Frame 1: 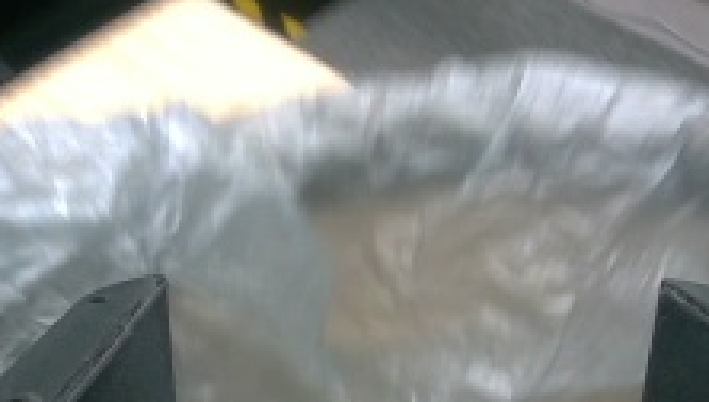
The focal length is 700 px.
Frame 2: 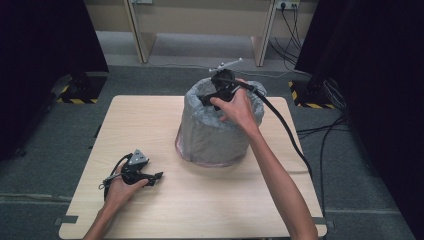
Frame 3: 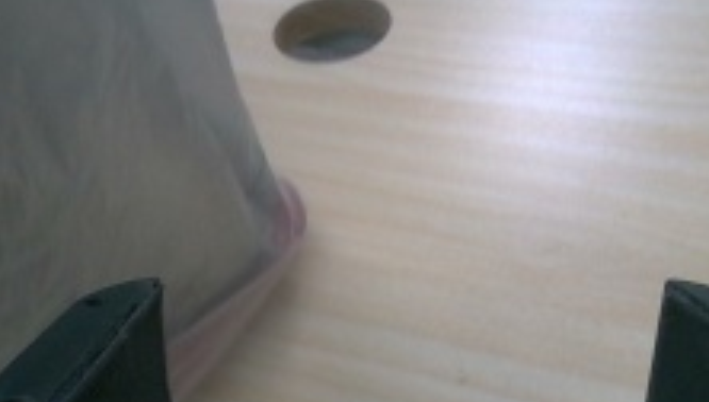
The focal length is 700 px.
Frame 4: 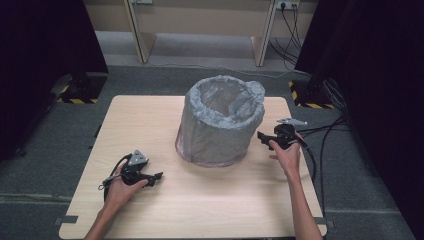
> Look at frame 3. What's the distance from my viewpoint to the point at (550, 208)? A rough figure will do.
approximately 216 millimetres
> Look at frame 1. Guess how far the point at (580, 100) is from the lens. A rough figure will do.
approximately 112 millimetres
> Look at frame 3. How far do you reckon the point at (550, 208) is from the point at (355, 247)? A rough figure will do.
approximately 61 millimetres
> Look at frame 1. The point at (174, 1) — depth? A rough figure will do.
approximately 573 millimetres
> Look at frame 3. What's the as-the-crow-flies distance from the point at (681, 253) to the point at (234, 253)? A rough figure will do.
approximately 126 millimetres
